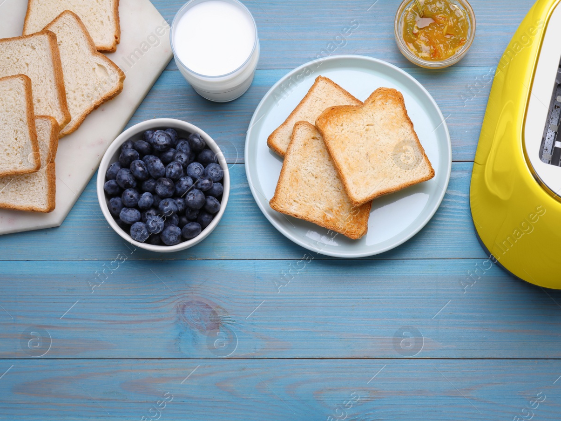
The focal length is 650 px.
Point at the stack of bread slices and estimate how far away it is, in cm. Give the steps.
Pixel: (345, 156)
Edge pixels: (272, 207), (408, 113)
Size in pixels = √((408 - 272)² + (207 - 113)²) = 165 px
Physical size ≈ 16.8 cm
Depth = focal length × physical size / size in pixels = 650 × 16.8 / 165 = 66.2 cm
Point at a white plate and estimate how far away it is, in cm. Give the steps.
Pixel: (385, 208)
Edge pixels: (270, 89), (429, 219)
Size in pixels = √((429 - 270)² + (219 - 89)²) = 205 px
Physical size ≈ 21.3 cm
Depth = focal length × physical size / size in pixels = 650 × 21.3 / 205 = 67.5 cm
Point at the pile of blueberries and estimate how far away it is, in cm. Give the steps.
Pixel: (164, 187)
Edge pixels: (112, 213), (216, 159)
Size in pixels = √((216 - 112)² + (213 - 159)²) = 117 px
Physical size ≈ 11.5 cm
Depth = focal length × physical size / size in pixels = 650 × 11.5 / 117 = 63.9 cm
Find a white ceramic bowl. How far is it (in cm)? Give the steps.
Pixel: (137, 136)
Edge pixels: (138, 123), (185, 248)
Size in pixels = √((185 - 138)² + (248 - 123)²) = 134 px
Physical size ≈ 13.2 cm
Depth = focal length × physical size / size in pixels = 650 × 13.2 / 134 = 64.0 cm
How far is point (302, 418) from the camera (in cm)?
68.0
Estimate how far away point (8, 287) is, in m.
0.690
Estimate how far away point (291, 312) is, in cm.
68.7
